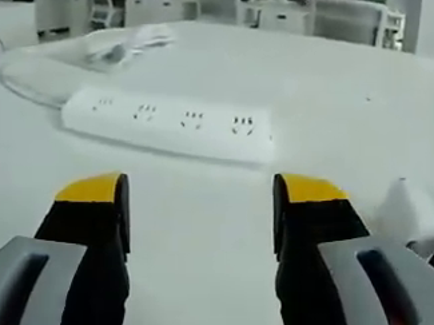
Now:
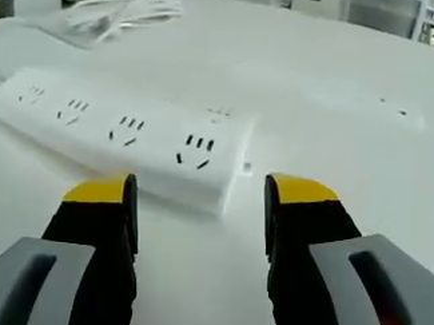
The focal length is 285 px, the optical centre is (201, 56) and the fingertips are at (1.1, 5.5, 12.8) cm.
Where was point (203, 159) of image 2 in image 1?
[248, 130]
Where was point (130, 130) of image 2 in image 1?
[194, 119]
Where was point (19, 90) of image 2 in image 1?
[87, 106]
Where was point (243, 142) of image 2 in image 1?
[269, 119]
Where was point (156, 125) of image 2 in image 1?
[211, 114]
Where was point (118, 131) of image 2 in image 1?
[186, 121]
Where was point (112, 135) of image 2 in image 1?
[183, 125]
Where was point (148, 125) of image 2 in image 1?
[205, 115]
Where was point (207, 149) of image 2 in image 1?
[249, 123]
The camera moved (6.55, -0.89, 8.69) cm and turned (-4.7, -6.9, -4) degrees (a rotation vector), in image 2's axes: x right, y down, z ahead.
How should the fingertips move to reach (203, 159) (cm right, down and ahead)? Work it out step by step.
In image 1: (248, 130)
Lens distortion: small
Without the rotation = (248, 130) rotated by (4.7, 6.9, 4) degrees = (278, 111)
Disparity in x = 278 - 203 = 75 px
Pixels from centre = 278 - 201 = 77 px
Depth = (focal length * move right - pixels from centre * move ahead) / disparity = (285 * 6.55 - 77 * 8.69) / 75 = (1866.75 - 669.13) / 75 = 1197.62 / 75 = 16.0 cm
Right of the camera: about 0.1 cm
Down from the camera: about 6.1 cm
From the fingertips = (right, down, depth) - fingertips = (0.1, 6.1, 16.0) - (1.1, 5.5, 12.8) = (-1.0, 0.6, 3.2) cm
Between the fingers? no
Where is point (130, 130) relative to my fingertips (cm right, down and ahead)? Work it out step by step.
In image 1: (194, 119)
Lens distortion: small
Without the rotation = (194, 119) rotated by (4.7, 6.9, 4) degrees = (225, 96)
Disparity in x = 225 - 130 = 95 px
Pixels from centre = 225 - 201 = 24 px
Depth = (focal length * move right - pixels from centre * move ahead) / disparity = (285 * 6.55 - 24 * 8.69) / 95 = (1866.75 - 208.56) / 95 = 1658.19 / 95 = 17.5 cm
Right of the camera: about -4.6 cm
Down from the camera: about 4.7 cm
From the fingertips = (right, down, depth) - fingertips = (-4.6, 4.7, 17.5) - (1.1, 5.5, 12.8) = (-5.7, -0.8, 4.7) cm
Between the fingers? no
